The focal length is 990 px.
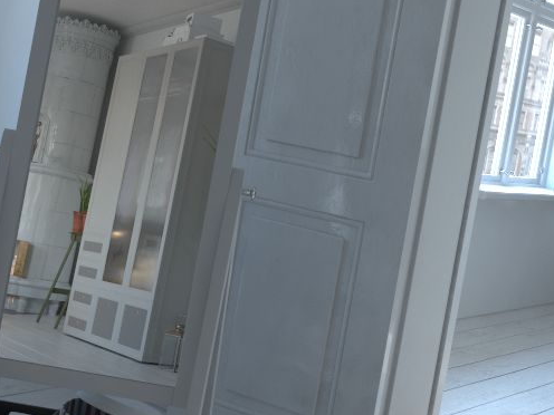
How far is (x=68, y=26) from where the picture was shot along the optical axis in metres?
2.25

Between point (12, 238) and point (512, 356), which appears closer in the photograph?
point (12, 238)

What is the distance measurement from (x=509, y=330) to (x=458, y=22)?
304 centimetres

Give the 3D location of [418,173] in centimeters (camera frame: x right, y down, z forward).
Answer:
(38, -9, 263)

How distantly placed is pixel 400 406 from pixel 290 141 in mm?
811

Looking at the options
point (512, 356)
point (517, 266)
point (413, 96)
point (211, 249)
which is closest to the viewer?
point (211, 249)

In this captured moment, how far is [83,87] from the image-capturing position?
2.25 m

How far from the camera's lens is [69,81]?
7.38 feet

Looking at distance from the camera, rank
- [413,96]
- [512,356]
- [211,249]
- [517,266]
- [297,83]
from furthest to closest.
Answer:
[517,266]
[512,356]
[297,83]
[413,96]
[211,249]

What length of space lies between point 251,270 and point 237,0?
3.04ft

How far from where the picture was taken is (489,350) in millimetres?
4797

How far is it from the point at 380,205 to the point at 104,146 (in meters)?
0.80

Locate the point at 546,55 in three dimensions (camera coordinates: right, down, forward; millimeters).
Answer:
(1619, -915, 5815)

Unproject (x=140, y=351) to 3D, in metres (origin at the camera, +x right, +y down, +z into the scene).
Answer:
(-0.30, 0.32, 2.25)

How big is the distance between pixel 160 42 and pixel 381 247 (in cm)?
85

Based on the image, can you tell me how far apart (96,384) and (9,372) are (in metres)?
0.19

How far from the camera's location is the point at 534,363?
4.69m

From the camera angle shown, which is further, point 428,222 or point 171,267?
point 428,222

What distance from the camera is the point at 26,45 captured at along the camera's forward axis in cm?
384

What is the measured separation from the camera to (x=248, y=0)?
7.25ft

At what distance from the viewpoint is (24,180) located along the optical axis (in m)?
2.25

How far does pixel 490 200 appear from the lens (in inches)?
215

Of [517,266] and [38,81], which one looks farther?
[517,266]
